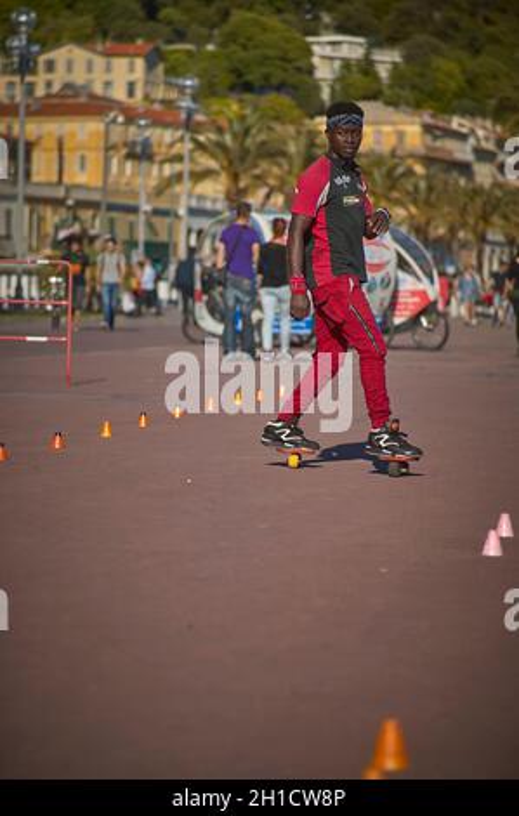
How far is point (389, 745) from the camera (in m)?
4.87
